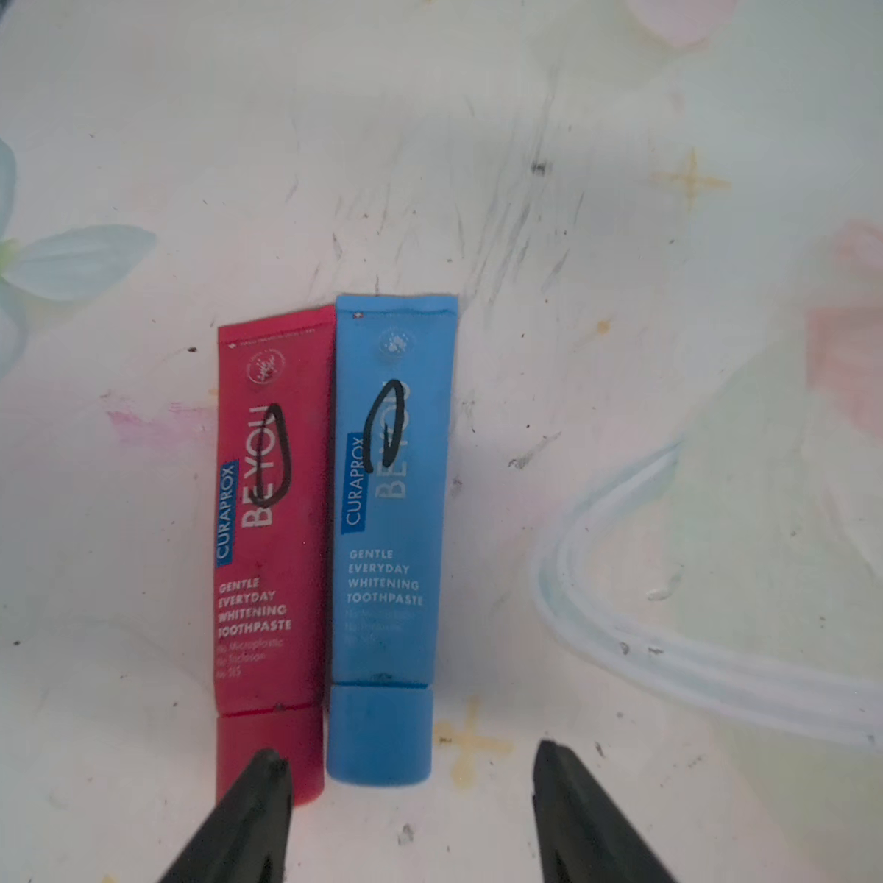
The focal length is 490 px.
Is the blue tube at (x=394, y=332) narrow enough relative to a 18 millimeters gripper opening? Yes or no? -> no
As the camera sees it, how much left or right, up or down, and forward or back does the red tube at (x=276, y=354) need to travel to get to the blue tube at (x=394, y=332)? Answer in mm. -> right by 43 millimeters, then up by 6 millimeters, then back by 6 millimeters
